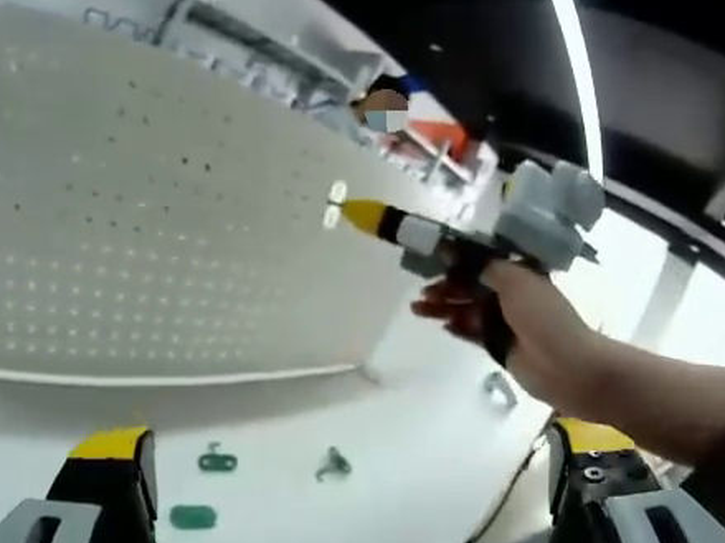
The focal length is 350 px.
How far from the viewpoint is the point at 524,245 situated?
0.212 meters

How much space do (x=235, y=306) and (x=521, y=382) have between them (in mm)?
337

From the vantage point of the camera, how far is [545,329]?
0.192 meters

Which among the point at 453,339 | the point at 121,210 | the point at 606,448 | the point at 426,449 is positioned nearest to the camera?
the point at 606,448

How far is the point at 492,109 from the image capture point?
3722mm

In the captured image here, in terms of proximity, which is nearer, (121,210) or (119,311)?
(121,210)

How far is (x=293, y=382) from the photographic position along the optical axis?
548 millimetres

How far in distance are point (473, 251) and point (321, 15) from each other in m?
3.251

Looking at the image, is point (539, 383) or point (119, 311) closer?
point (539, 383)

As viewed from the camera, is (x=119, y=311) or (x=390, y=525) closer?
(x=119, y=311)

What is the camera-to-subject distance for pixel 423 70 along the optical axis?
11.019ft

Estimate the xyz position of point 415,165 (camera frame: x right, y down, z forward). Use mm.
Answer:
(614, -1213, 3892)

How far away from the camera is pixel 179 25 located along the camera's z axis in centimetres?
147.2

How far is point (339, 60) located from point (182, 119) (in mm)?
3171

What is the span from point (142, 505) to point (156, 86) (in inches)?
12.18

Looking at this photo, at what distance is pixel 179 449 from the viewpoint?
1.021 feet

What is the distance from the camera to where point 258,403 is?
0.455 metres

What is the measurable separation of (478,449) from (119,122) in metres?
0.716

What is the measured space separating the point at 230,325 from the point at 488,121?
4.569 meters

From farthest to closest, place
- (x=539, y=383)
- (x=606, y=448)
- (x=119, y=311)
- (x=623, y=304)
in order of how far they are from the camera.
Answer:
(x=623, y=304) > (x=119, y=311) > (x=539, y=383) > (x=606, y=448)

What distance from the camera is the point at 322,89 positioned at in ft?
9.557

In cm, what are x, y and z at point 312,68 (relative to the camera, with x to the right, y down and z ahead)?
(-38.1, -161.3, 244.0)

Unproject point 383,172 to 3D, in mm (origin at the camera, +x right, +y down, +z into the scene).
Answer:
(31, -140, 484)
